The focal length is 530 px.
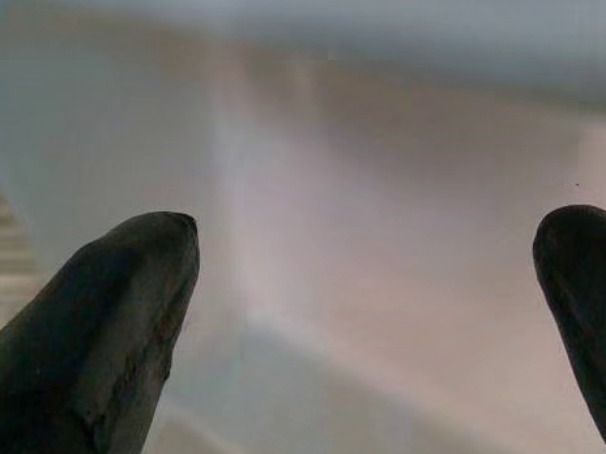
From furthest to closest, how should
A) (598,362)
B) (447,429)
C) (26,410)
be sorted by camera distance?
(447,429), (598,362), (26,410)

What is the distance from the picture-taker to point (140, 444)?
0.079m

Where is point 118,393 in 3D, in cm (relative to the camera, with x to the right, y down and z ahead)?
(-2.3, 2.1, 6.8)

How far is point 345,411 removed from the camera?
0.227 metres

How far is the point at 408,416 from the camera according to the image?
218 mm

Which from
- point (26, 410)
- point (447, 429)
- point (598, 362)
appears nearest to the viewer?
point (26, 410)

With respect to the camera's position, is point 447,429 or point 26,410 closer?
point 26,410

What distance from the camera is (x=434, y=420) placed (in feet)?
0.698

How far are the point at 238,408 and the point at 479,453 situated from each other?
101mm

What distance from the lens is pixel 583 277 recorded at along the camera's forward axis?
0.082 metres

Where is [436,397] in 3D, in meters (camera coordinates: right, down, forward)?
(0.054, 0.068, 0.214)

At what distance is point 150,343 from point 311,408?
166 mm

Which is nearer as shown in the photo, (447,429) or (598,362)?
(598,362)

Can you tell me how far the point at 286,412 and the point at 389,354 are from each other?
0.052 metres

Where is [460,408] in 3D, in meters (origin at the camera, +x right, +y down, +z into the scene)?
(0.061, 0.071, 0.207)

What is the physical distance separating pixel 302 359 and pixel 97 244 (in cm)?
18.0

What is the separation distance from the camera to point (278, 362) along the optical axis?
0.247 meters

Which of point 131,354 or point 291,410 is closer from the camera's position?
point 131,354

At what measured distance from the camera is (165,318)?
0.084 m

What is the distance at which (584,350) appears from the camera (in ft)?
0.269

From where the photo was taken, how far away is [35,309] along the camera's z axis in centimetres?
6.6

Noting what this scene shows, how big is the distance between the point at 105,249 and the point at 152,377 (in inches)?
0.80
